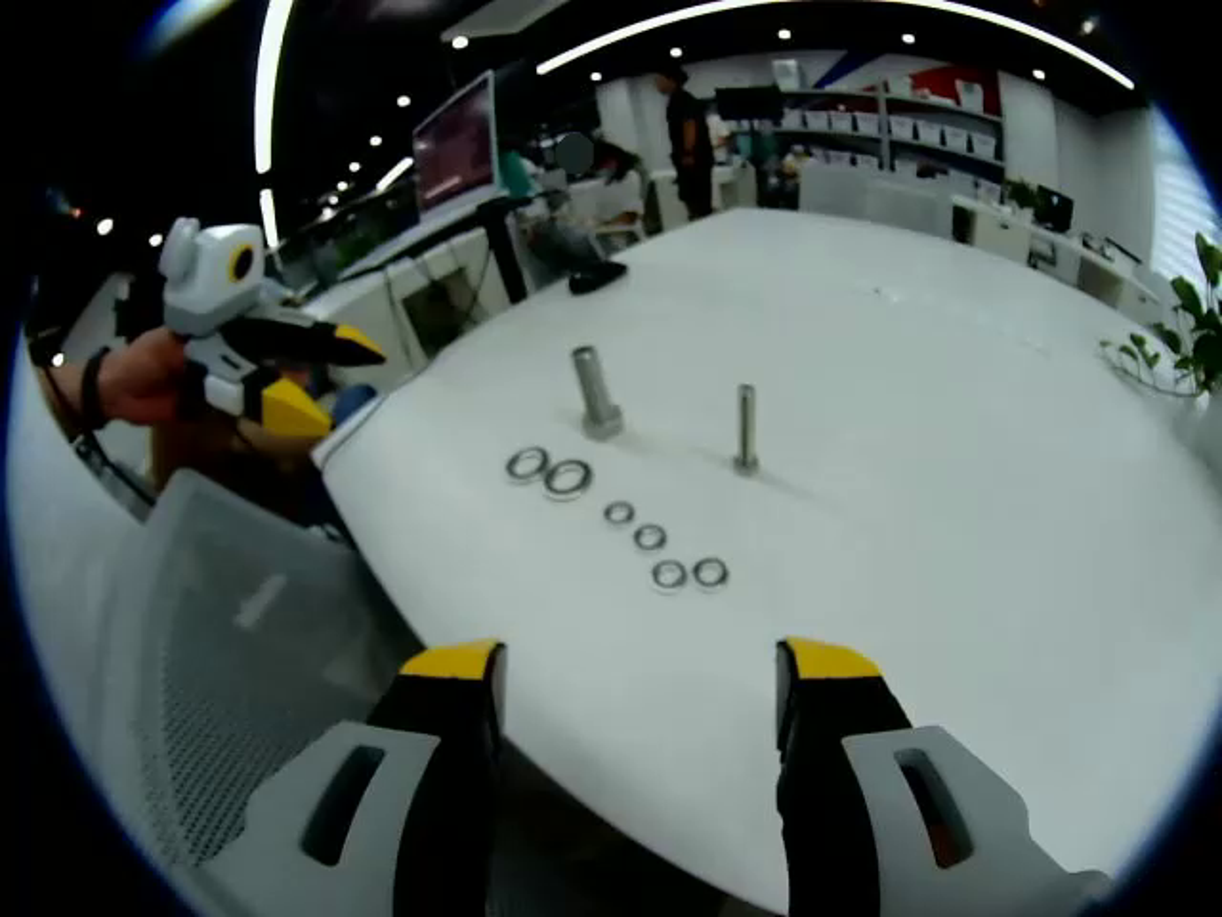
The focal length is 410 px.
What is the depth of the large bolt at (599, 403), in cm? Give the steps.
Physical size ≈ 6.6 cm
Endpoints: (592, 349), (605, 438)
Size in pixels = √((605 - 592)² + (438 - 349)²) = 90 px
Depth = focal length · physical size / size in pixels = 410 · 6.6 / 90 = 30.1 cm
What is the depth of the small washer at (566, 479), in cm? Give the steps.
Physical size ≈ 3.4 cm
Endpoints: (546, 490), (590, 468)
Size in pixels = √((590 - 546)² + (490 - 468)²) = 49 px
Depth = focal length · physical size / size in pixels = 410 · 3.4 / 49 = 28.4 cm
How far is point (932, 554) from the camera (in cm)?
17.5
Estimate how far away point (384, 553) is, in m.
0.254
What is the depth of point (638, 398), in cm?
31.9
